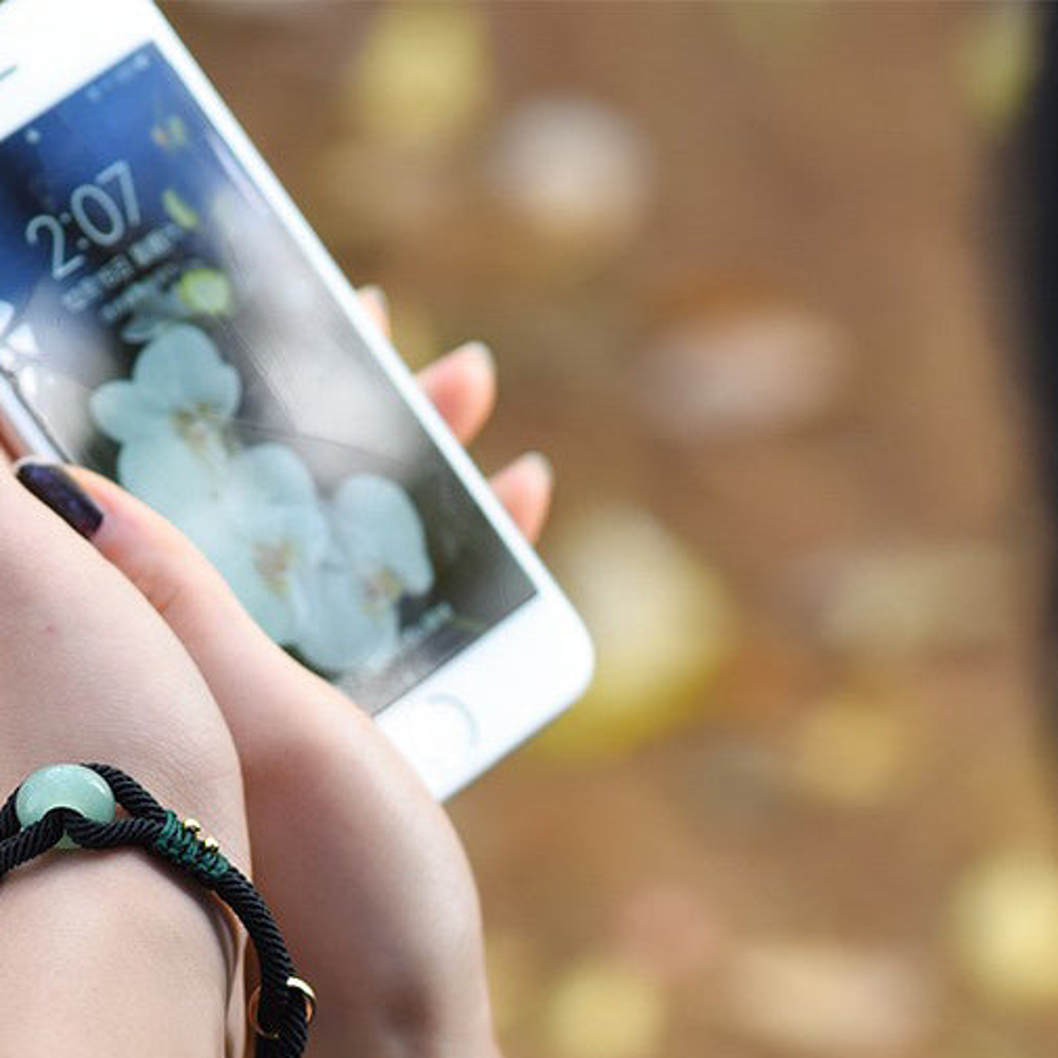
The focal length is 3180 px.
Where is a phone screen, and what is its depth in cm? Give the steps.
Pixel: (218, 380)
Opposite edges: (11, 135), (451, 656)
Apparent size = sqrt((451 - 11)^2 + (656 - 135)^2) = 682 px
Actual size ≈ 11.3 cm
Distance from the camera = focal length * actual size / apparent size = 3180 * 11.3 / 682 = 52.7 cm
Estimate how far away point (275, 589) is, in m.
0.53
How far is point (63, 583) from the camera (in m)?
0.44
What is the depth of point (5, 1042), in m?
0.39
